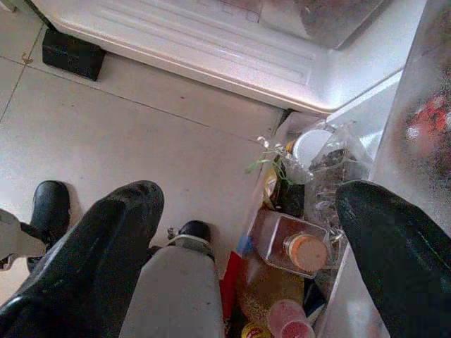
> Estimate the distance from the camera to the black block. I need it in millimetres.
587 millimetres
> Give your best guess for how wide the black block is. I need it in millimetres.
72 millimetres
